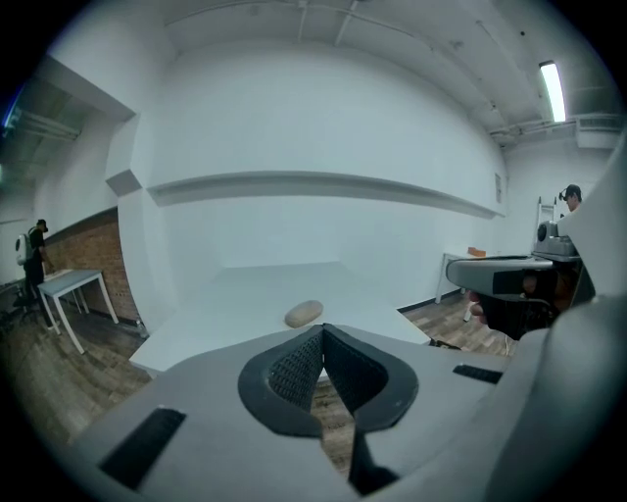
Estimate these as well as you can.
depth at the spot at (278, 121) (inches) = 33.8
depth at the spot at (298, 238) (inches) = 48.4
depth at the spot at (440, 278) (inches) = 68.3
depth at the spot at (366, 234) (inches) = 53.0
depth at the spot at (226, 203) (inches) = 41.2
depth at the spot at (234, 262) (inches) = 46.0
